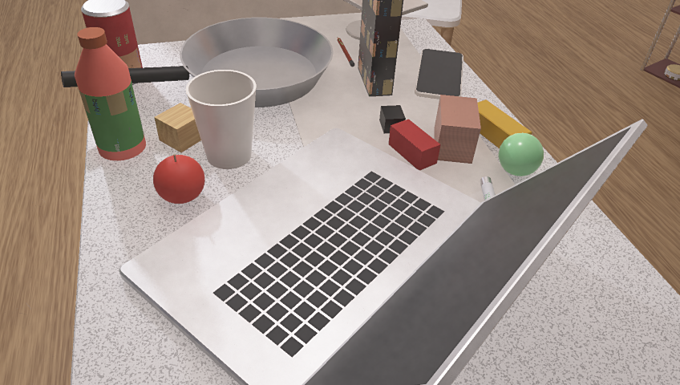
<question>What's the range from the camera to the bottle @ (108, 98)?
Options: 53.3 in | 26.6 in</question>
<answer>26.6 in</answer>
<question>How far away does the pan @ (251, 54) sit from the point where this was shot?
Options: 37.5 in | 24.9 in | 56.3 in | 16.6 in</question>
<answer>37.5 in</answer>
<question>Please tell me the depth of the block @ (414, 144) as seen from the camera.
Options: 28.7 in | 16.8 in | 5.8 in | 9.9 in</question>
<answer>28.7 in</answer>
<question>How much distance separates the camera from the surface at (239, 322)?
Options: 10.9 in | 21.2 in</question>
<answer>21.2 in</answer>
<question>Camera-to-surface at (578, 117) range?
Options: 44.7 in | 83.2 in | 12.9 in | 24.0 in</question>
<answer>83.2 in</answer>
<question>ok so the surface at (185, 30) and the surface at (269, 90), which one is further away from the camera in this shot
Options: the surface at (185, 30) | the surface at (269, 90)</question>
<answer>the surface at (185, 30)</answer>
